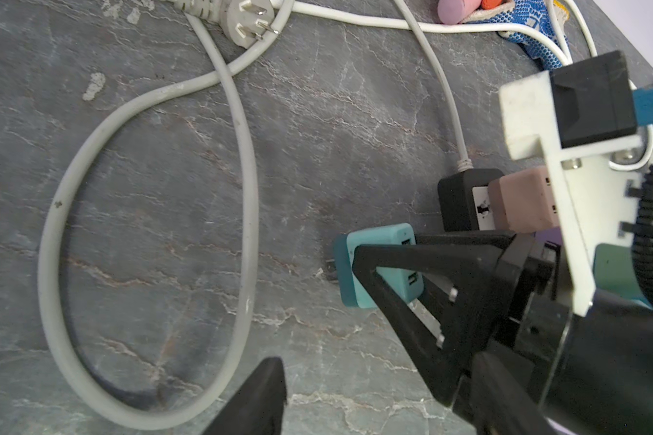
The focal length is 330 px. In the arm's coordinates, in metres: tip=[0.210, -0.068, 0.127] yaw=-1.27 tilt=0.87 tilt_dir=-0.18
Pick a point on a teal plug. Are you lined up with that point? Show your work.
Teal plug: pixel (407, 282)
Going straight down, the gripper lands at: (271, 332)
Error right in the image ≈ 0.059 m
Error up in the image ≈ 0.026 m
Image right, in the arm's axes = (cos(yaw), sin(yaw)) = (cos(-1.27), sin(-1.27)) = (0.296, -0.955)
Image up, in the arm's axes = (-sin(yaw), cos(yaw)) = (0.955, 0.296)
Move = error right × image right + error up × image up = 0.059 × (0.296, -0.955) + 0.026 × (0.955, 0.296) = (0.042, -0.049) m
Target = tip + move = (0.210, -0.068) + (0.042, -0.049) = (0.252, -0.117) m
Distance to move = √(0.042² + (-0.049)²) = 0.065 m
Lined up (within 0.02 m)? 0.065 ≥ 0.02, so no
